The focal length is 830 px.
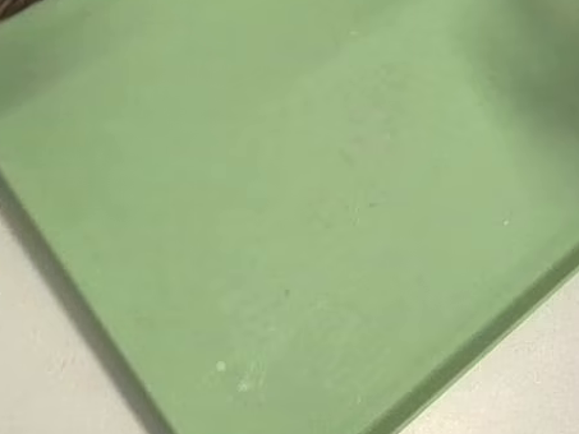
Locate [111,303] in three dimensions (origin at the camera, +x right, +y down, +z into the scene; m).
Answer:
(-0.080, 0.039, 0.365)

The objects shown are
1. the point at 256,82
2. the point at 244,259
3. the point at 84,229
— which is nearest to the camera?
the point at 84,229

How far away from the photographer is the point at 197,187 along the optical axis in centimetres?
39.8

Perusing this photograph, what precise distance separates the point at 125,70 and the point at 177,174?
55 mm

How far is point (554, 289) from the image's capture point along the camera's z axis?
1.551ft

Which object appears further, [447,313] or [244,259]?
[447,313]

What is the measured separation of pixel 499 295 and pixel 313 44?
6.67 inches

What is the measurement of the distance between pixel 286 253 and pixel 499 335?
0.423ft

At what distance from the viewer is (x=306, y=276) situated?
41.2 centimetres

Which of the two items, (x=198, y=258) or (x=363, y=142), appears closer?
(x=198, y=258)

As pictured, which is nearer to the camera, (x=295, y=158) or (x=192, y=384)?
(x=192, y=384)

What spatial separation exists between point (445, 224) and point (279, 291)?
108mm

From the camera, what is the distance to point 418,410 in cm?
41.3

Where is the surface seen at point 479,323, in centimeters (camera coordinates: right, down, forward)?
(10.2, 5.8, 45.1)

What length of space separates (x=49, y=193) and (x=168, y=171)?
0.058 m

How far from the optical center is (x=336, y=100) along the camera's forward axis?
1.456 ft

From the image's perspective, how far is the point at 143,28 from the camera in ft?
1.329

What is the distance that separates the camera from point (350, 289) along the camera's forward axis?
42.1 centimetres

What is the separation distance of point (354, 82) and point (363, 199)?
0.065 metres

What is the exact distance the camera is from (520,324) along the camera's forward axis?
0.460 metres

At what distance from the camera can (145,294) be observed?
0.373 m

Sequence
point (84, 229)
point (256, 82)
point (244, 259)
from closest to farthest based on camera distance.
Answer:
point (84, 229)
point (244, 259)
point (256, 82)

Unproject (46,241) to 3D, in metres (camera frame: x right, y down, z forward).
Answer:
(-0.108, 0.011, 0.359)
